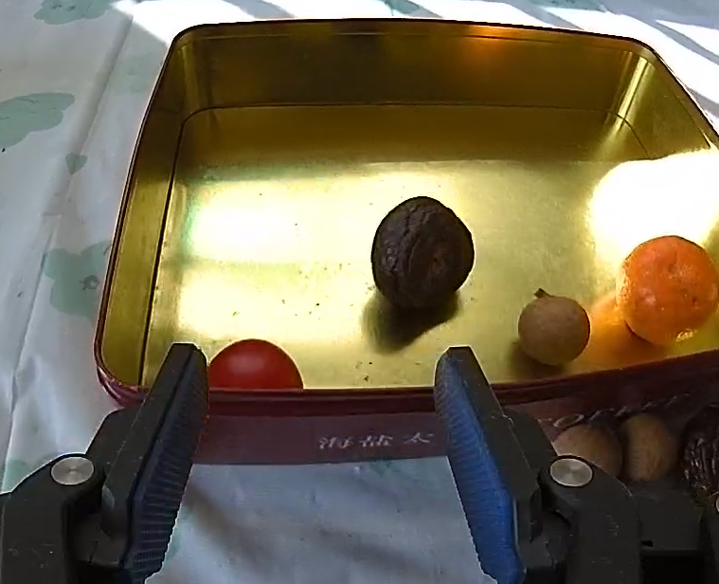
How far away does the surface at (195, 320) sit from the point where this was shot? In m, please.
The surface at (195, 320) sits about 0.20 m away.
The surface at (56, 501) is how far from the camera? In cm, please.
About 7 cm from the camera.
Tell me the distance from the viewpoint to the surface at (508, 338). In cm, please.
About 21 cm from the camera.
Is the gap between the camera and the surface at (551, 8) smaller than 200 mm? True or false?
False
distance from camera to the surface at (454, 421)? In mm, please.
Looks like 108 mm.
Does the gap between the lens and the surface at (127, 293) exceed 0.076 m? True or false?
True
